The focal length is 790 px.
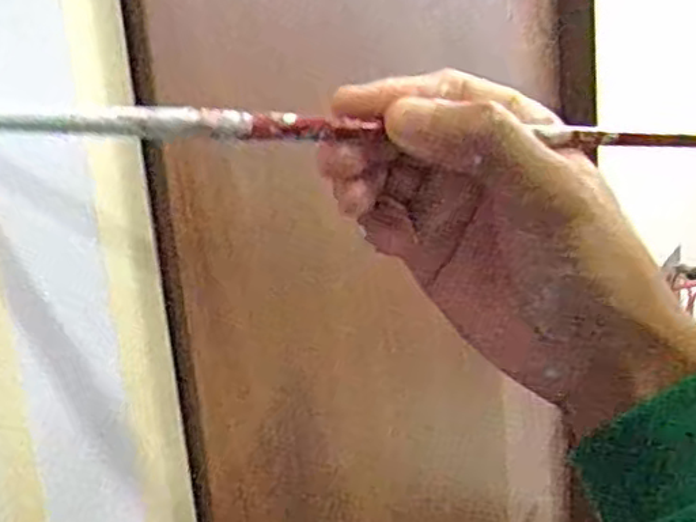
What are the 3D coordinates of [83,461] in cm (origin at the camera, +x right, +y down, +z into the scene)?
(-8.7, 6.6, 25.4)

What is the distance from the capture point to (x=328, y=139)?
24.6 centimetres

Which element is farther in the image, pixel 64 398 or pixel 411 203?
pixel 411 203

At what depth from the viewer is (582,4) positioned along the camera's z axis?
0.581 m

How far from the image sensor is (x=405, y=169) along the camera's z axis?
0.292 meters

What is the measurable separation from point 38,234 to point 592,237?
0.571ft

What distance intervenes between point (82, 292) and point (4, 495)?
0.066m

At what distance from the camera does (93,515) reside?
25.8 cm

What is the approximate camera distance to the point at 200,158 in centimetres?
28.4

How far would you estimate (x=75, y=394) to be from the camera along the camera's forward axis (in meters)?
0.252

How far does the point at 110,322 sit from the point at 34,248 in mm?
36

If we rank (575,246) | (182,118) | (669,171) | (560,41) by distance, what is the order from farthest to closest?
(669,171)
(560,41)
(575,246)
(182,118)

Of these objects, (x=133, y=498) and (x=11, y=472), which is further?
(x=133, y=498)

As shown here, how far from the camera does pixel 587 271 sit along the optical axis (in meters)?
0.250

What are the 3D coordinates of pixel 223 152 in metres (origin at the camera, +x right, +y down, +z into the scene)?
(-0.046, -0.040, 0.292)

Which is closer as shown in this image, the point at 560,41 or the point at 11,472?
the point at 11,472

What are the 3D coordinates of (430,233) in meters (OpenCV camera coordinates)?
(0.031, -0.011, 0.301)

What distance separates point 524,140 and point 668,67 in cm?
92.9

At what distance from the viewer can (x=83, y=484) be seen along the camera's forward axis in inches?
10.00

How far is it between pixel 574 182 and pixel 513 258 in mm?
35

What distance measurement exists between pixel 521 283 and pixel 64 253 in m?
0.152

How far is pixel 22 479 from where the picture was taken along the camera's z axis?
0.234m

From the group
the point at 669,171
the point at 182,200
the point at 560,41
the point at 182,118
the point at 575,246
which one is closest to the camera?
the point at 182,118
